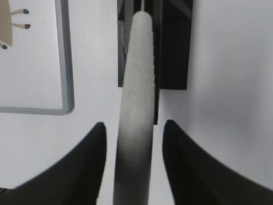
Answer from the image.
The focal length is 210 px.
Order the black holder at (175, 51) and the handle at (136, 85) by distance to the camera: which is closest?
It looks like the handle is nearer.
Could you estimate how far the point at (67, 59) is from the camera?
Estimated at 247 millimetres.
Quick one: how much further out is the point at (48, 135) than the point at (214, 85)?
by 40 millimetres
